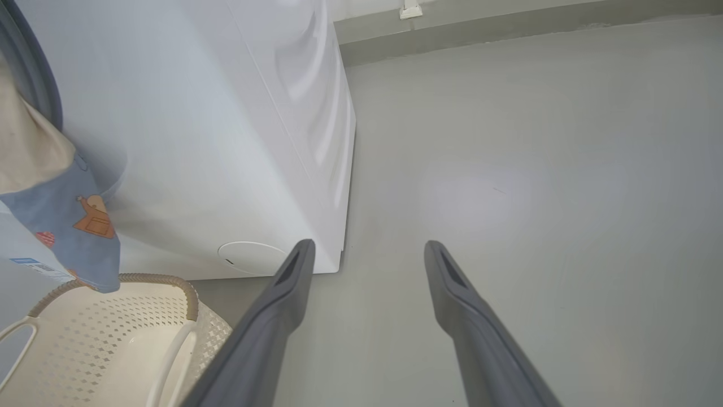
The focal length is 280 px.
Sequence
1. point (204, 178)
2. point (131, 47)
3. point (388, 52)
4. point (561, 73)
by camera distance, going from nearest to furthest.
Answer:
point (131, 47) < point (204, 178) < point (561, 73) < point (388, 52)

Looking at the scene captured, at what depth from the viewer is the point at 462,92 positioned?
72.3 centimetres

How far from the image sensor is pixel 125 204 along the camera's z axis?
1.031 ft

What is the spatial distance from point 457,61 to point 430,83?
141 mm

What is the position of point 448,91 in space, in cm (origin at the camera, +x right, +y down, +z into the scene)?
(23.5, -36.0, 74.0)

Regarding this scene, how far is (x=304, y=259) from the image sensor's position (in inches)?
3.68

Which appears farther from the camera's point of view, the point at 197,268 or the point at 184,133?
the point at 197,268

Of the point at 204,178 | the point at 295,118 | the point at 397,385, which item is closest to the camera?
the point at 204,178

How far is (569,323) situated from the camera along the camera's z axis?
1.177 ft

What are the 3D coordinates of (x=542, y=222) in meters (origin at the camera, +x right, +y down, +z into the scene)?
(0.301, -0.004, 0.454)

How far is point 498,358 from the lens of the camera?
0.062 metres

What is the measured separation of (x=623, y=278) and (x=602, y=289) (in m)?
0.036

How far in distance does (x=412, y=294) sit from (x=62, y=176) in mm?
440

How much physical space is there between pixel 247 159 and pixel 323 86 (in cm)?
25.5

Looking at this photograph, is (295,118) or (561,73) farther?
(561,73)

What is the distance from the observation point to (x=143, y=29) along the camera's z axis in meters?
0.172

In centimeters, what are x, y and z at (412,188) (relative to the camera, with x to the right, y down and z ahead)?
(10.3, -7.3, 55.8)

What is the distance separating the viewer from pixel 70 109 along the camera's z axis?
0.792ft

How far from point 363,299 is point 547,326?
25.8 cm

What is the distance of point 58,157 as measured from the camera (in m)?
0.256

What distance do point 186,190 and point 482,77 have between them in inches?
30.66

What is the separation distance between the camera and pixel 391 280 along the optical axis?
1.471 ft

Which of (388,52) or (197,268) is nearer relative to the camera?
(197,268)
